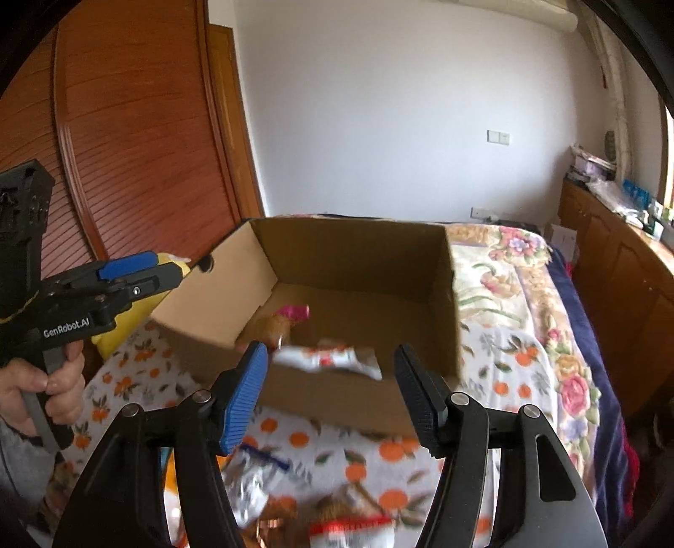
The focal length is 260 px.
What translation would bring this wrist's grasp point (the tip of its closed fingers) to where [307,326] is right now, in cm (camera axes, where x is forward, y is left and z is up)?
(23.9, 3.4, -3.1)

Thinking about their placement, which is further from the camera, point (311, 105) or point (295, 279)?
point (311, 105)

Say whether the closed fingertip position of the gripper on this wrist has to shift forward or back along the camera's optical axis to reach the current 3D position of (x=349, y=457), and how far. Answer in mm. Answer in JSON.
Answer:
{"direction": "forward", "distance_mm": 83}

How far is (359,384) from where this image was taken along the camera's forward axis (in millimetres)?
165

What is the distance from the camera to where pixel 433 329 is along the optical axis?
31.8cm

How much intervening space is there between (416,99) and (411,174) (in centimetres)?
56.6

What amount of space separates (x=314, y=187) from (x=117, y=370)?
77.44 inches

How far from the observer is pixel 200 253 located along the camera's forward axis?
1.00m

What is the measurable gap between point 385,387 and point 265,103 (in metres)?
2.21

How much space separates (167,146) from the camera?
2.410ft

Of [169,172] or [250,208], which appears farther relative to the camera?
[250,208]

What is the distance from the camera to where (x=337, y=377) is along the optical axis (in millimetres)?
166

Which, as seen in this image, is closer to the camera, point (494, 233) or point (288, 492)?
point (288, 492)

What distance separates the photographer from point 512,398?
224 mm

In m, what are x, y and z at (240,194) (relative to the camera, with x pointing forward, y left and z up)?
(1.175, 0.438, 0.417)

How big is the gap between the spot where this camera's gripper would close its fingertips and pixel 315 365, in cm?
4.7

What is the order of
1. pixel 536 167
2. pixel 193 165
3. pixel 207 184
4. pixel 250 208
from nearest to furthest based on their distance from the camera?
1. pixel 193 165
2. pixel 207 184
3. pixel 536 167
4. pixel 250 208

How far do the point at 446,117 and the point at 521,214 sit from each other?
919mm

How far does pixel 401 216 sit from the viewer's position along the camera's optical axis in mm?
1942

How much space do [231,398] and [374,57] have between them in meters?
1.98

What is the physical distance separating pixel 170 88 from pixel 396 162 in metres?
1.52

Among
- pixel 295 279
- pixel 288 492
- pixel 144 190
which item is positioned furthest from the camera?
pixel 144 190

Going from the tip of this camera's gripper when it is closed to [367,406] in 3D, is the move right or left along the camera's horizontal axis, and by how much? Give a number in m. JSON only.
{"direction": "right", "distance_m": 0.028}

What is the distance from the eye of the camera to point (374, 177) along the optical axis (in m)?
1.82

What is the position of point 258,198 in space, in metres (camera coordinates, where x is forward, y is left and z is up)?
(2.153, 0.635, 0.716)

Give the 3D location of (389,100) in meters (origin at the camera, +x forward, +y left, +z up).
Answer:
(1.435, -0.407, 1.227)

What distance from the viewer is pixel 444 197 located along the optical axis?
5.664 ft
